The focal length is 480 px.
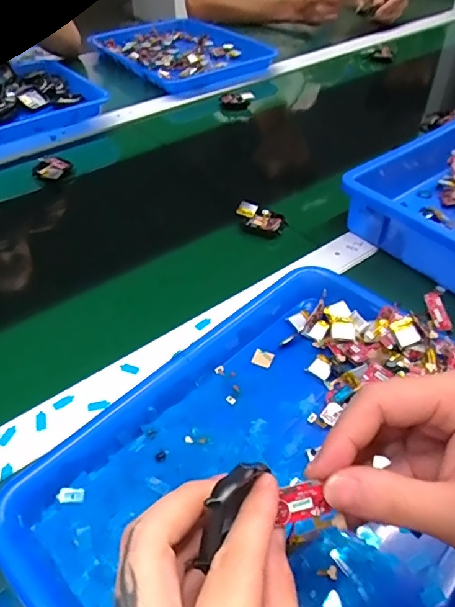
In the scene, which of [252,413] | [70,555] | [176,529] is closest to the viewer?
[176,529]

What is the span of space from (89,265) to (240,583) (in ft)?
5.20

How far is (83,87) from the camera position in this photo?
0.72m

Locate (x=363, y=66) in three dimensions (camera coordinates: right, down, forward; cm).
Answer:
(26.4, -46.0, 93.4)

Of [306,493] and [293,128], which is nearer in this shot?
[306,493]

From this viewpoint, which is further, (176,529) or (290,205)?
(290,205)

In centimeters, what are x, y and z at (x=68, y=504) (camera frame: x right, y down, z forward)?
(-10.3, 13.0, 31.1)

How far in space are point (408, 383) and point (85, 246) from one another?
154.0 cm

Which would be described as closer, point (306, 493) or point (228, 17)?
point (306, 493)

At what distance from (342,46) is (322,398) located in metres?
1.11

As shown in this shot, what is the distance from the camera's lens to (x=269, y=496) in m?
0.19

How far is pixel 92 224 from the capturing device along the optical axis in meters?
1.61

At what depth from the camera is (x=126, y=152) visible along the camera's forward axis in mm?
738

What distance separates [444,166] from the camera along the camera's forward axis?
0.59 m

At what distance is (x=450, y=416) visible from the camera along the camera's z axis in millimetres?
201

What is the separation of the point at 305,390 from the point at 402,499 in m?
0.18

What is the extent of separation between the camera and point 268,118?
1365mm

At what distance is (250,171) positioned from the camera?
147.0 centimetres

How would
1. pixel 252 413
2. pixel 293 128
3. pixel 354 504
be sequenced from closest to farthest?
pixel 354 504
pixel 252 413
pixel 293 128

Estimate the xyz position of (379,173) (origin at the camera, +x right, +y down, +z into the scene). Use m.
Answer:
(0.190, -0.162, 0.602)

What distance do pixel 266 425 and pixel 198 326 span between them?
114mm

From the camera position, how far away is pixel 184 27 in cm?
98.5

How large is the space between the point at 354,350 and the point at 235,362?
9.7cm
